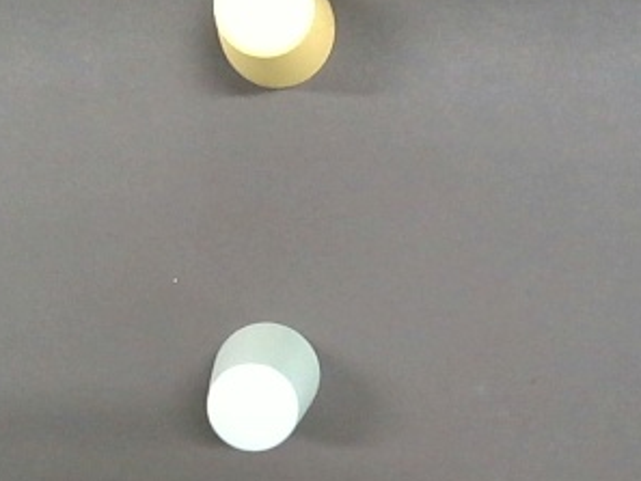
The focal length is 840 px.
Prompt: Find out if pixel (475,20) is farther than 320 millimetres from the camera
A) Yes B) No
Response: A

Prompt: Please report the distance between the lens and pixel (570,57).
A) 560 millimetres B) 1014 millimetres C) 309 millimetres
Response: A

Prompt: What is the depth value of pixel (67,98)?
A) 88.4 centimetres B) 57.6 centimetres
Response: B

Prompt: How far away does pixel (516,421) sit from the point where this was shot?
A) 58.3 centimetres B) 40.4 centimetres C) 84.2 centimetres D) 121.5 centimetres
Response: A

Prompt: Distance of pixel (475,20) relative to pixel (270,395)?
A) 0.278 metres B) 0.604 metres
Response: A

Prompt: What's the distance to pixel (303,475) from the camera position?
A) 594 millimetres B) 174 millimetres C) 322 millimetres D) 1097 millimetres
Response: A

